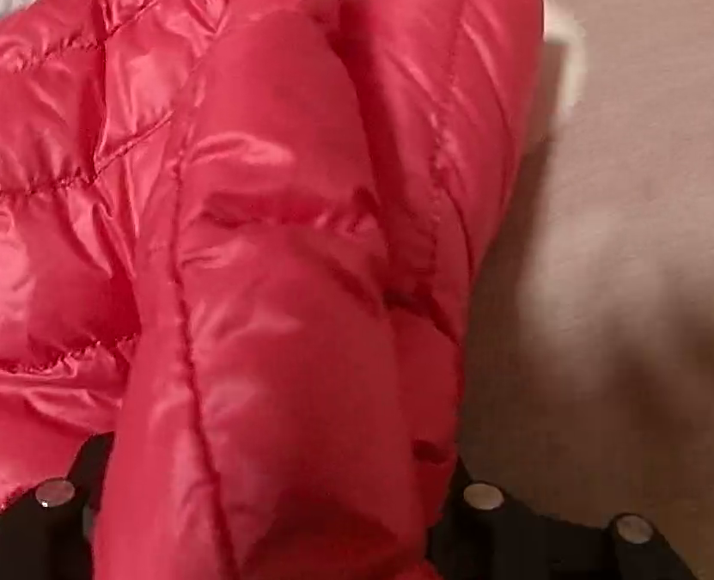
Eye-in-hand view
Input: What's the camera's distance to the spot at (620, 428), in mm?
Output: 93 mm
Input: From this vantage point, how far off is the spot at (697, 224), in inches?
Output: 3.8 in
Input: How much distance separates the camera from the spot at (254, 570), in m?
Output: 0.050 m
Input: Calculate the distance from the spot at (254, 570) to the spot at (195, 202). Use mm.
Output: 51 mm
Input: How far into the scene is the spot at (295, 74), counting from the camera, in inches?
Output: 3.3 in
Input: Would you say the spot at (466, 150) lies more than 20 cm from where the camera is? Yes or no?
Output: no
